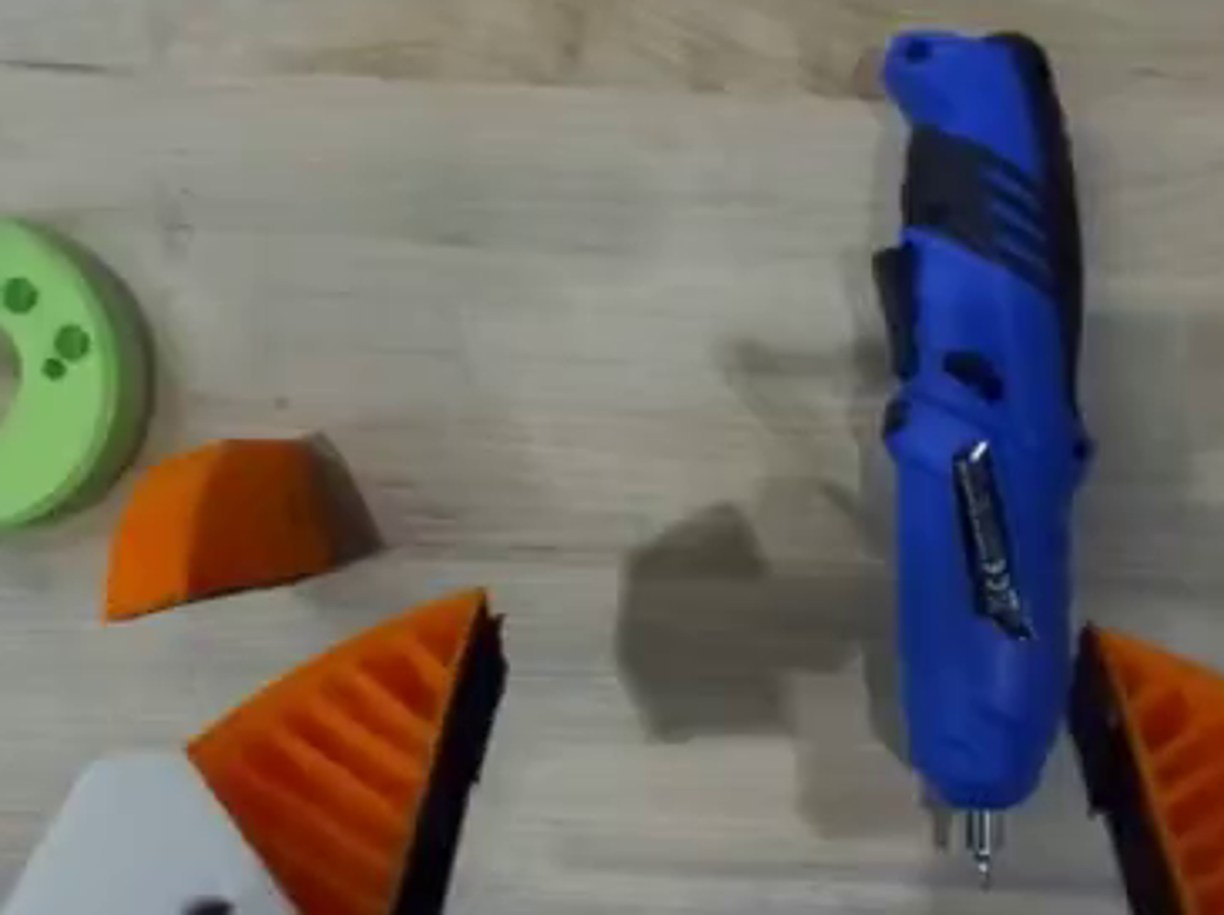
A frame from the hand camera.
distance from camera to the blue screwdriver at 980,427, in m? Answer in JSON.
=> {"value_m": 0.316}
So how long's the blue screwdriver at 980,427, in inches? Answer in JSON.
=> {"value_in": 8.0}
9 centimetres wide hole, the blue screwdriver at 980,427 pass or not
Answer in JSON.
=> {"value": true}
